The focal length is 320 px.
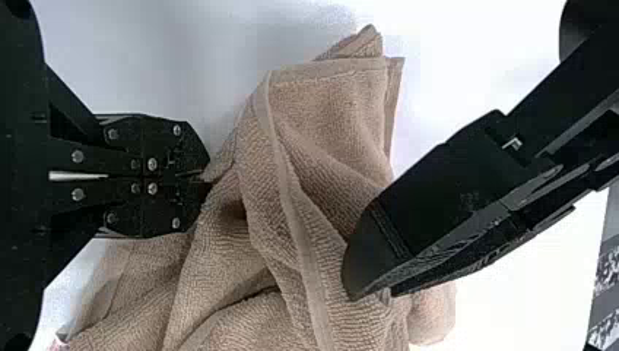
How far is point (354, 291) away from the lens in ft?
0.427

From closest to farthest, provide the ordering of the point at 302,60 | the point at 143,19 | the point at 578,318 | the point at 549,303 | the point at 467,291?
the point at 143,19, the point at 302,60, the point at 467,291, the point at 549,303, the point at 578,318

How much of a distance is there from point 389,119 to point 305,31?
0.089m

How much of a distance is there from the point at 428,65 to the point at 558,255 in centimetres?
34.8

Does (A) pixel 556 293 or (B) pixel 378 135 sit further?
(A) pixel 556 293

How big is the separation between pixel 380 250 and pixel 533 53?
12.98 inches

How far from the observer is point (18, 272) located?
9.6cm

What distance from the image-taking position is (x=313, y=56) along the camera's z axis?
0.214 meters

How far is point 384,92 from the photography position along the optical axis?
9.11 inches

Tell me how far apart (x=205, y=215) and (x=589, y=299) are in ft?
1.993

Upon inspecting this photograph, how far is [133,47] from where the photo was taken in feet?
0.555

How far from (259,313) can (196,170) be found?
92mm

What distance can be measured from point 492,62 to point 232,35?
243mm

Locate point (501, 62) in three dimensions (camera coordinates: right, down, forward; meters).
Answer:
(0.180, -0.108, 0.303)

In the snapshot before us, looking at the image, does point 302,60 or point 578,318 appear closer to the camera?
point 302,60

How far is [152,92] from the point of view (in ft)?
0.577

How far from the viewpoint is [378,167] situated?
8.20 inches

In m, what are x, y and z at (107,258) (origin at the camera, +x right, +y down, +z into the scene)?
(-0.122, 0.050, 0.186)

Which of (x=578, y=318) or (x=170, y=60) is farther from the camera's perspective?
(x=578, y=318)

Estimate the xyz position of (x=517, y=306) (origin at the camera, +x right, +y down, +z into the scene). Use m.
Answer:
(0.257, 0.167, 0.397)

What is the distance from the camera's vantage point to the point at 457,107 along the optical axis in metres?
0.286

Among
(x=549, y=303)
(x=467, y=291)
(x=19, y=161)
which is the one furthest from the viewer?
(x=549, y=303)

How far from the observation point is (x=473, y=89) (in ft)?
0.957
